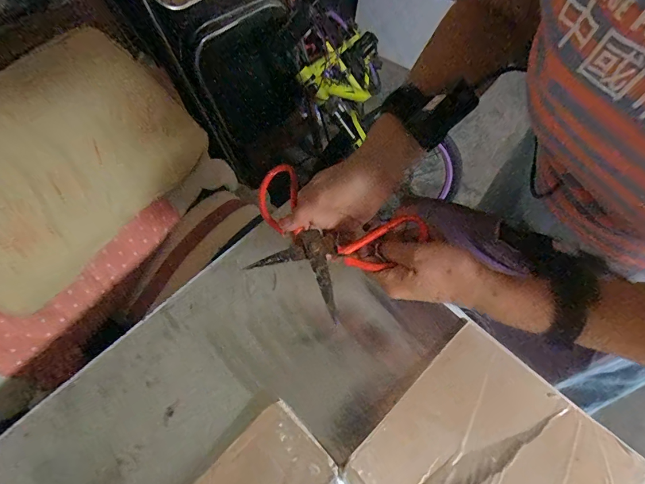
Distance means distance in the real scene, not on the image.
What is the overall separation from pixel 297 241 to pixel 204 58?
0.982 meters

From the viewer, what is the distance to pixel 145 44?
965 mm

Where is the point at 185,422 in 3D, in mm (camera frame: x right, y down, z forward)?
(-185, 243, 511)

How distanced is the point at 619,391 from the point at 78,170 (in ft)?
3.534

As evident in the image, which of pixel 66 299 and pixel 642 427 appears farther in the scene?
pixel 642 427

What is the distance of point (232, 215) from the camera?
868 mm

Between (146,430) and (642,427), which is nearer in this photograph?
(146,430)

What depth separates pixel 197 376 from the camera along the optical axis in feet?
1.781

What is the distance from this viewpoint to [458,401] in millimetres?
487

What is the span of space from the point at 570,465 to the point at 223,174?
84.1 centimetres

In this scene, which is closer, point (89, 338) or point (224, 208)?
point (89, 338)

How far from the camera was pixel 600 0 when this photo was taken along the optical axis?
215 mm

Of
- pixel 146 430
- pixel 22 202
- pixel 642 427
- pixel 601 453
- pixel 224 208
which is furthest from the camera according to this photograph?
pixel 642 427

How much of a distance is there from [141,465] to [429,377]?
390 millimetres

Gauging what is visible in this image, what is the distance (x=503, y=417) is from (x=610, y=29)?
1.438 feet

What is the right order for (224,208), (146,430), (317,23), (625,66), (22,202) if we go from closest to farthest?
(625,66) → (146,430) → (22,202) → (224,208) → (317,23)

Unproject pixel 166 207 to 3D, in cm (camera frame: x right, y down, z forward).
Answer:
(-33.5, -7.5, 81.0)

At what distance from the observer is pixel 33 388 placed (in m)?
0.661

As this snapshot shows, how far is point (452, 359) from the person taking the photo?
0.509 meters

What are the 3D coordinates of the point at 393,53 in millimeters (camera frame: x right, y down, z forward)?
(390, -1029, 2042)

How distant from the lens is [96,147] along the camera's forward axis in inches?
27.46

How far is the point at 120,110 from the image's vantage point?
2.326 feet

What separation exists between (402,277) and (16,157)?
2.090ft
